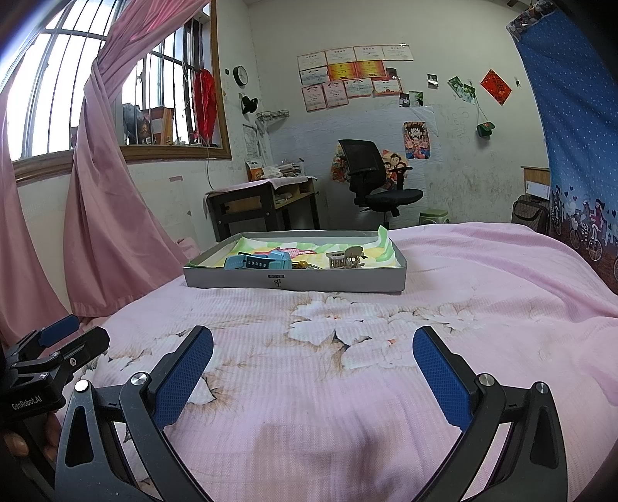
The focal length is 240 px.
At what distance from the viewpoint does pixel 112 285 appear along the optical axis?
0.523 metres

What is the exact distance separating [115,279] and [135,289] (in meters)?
0.077

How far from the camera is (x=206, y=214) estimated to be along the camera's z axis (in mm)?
1193

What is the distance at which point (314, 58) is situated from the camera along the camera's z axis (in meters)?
1.727

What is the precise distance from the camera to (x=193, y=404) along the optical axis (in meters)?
0.134

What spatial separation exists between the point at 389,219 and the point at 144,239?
2021mm

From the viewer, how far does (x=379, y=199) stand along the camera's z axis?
1657 mm

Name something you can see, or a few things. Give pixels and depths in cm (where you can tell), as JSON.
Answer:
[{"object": "grey tray", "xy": [294, 279], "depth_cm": 32.5}, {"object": "small desk", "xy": [263, 201], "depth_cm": 115.4}, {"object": "pink bedspread", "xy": [348, 386], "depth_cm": 16.6}, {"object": "metal clip", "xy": [346, 260], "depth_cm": 36.2}, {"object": "barred window", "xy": [50, 93]}, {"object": "black swivel chair", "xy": [371, 182], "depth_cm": 186.1}]

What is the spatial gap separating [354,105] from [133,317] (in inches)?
91.10

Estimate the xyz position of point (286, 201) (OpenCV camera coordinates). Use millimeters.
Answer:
(-143, -352, 1388)

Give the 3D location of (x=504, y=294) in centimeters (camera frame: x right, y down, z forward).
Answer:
(28.9, 5.0, 26.5)

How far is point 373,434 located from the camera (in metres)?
0.110

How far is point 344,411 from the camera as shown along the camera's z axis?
0.134m

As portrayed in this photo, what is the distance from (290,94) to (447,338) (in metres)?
2.452

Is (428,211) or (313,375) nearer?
(313,375)

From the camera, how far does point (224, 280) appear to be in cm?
34.2

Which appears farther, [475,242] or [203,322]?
[475,242]

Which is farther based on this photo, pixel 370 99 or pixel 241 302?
pixel 370 99
